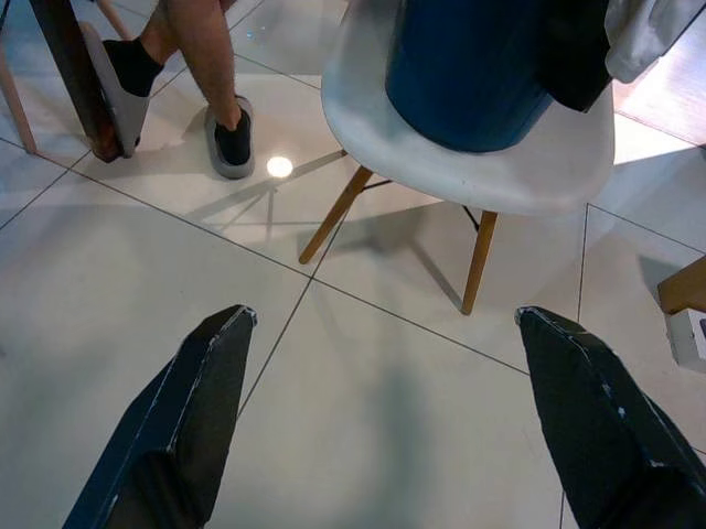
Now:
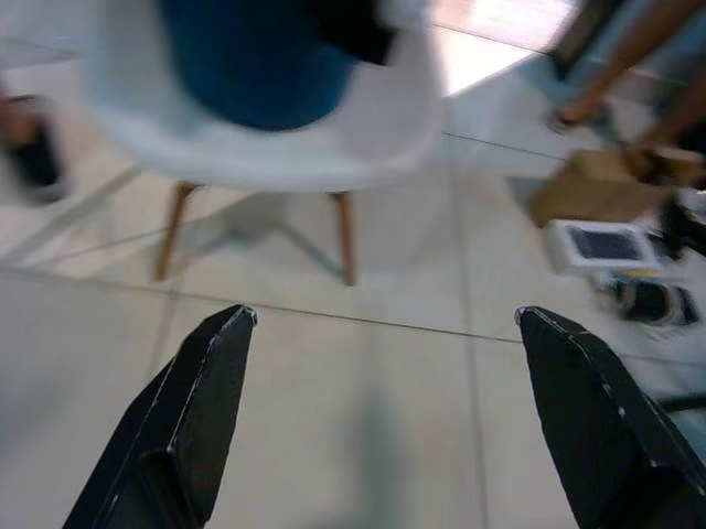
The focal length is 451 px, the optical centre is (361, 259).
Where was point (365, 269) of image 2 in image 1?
[483, 304]
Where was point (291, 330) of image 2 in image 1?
[404, 338]
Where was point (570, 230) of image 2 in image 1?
[702, 324]
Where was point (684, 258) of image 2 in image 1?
out of view
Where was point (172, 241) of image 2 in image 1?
[325, 232]
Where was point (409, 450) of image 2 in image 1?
[490, 486]
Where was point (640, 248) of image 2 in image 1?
out of view
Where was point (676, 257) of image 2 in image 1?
out of view
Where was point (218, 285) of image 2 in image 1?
[349, 282]
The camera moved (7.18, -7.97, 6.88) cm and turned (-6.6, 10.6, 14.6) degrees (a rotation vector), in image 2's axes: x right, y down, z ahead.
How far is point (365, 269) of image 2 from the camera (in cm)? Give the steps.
Match in image 1: (483, 304)
Lens distortion: small
With the camera's turn undone = (483, 304) rotated by (6.6, -10.6, -14.6) degrees = (398, 231)
Disparity in y = 231 − 269 = -38 px
Pixels from centre = 231 − 259 = -28 px
Depth = (focal length × move down − pixels from centre × move ahead) ÷ disparity = (451 × (-7.97) − (-28) × 6.88) ÷ (-38) = (-3594.47 − (-192.64)) ÷ (-38) = -3401.83 ÷ (-38) = 89.5 cm
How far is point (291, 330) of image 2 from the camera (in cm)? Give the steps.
Match in image 1: (404, 338)
Lens distortion: small
With the camera's turn undone = (404, 338) rotated by (6.6, -10.6, -14.6) degrees = (333, 283)
Disparity in y = 283 − 330 = -47 px
Pixels from centre = 283 − 259 = 24 px
Depth = (focal length × move down − pixels from centre × move ahead) ÷ disparity = (451 × (-7.97) − 24 × 6.88) ÷ (-47) = (-3594.47 − 165.12) ÷ (-47) = -3759.59 ÷ (-47) = 80.0 cm
